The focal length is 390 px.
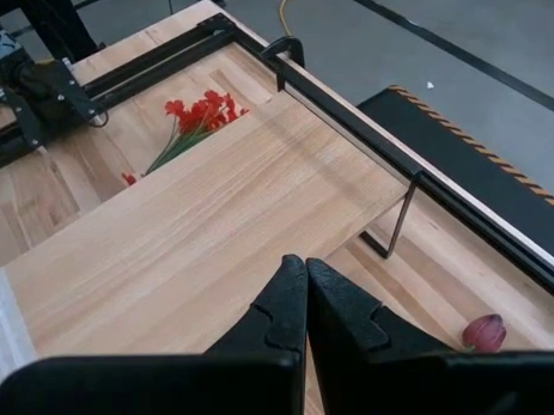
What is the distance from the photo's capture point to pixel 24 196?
0.614 m

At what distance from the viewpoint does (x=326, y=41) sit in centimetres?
219.7

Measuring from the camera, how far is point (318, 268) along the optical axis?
96 millimetres

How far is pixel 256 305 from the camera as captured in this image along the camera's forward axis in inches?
2.94

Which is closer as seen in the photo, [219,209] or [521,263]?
[219,209]

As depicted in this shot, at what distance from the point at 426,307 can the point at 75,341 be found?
0.371 m

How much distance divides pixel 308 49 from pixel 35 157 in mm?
1819

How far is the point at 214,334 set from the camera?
319mm

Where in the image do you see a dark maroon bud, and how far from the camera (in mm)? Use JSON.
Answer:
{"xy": [484, 334], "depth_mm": 415}

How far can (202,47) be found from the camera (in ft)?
2.483

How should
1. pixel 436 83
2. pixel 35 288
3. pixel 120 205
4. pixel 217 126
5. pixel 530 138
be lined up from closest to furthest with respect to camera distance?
pixel 35 288 < pixel 120 205 < pixel 217 126 < pixel 530 138 < pixel 436 83

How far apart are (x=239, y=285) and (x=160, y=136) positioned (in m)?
0.398

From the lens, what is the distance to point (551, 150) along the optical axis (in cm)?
166.0

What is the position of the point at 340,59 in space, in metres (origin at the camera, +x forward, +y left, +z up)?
(2.105, -0.346, 0.813)

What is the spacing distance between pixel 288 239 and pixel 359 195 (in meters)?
0.083

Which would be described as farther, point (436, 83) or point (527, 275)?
point (436, 83)

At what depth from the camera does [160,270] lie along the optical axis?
0.356 meters

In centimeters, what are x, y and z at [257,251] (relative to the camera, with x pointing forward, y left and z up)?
(35.7, 1.8, -4.1)
